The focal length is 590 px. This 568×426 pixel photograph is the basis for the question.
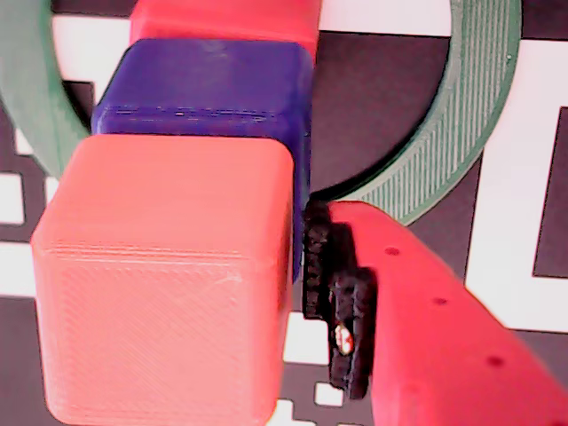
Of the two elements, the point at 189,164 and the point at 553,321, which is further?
the point at 553,321

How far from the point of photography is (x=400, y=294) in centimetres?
9.8

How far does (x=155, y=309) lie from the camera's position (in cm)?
10.1

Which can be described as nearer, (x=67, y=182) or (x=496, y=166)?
(x=67, y=182)

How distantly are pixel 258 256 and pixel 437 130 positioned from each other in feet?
0.377

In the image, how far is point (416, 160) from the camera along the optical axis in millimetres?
199

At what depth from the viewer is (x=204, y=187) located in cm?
10.8

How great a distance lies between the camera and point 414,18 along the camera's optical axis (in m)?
0.185

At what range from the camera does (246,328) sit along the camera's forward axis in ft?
0.335

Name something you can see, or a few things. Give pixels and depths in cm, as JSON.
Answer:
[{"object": "blue cube", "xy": [209, 89], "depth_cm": 12.7}, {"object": "green circle", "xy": [461, 133], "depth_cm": 19.5}, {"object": "red cube", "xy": [225, 17], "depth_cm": 14.3}, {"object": "orange cube", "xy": [164, 275], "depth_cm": 9.9}]

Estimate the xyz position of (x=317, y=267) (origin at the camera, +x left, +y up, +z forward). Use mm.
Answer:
(-3, -12, 121)

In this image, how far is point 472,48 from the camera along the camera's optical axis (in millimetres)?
185

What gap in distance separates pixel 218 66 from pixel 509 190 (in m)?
0.120

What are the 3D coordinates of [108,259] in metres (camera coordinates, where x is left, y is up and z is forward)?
(0.033, -0.009, 0.098)

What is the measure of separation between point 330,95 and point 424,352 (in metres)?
0.128

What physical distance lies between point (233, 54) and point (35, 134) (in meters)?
0.104

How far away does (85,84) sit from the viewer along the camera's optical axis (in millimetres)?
199
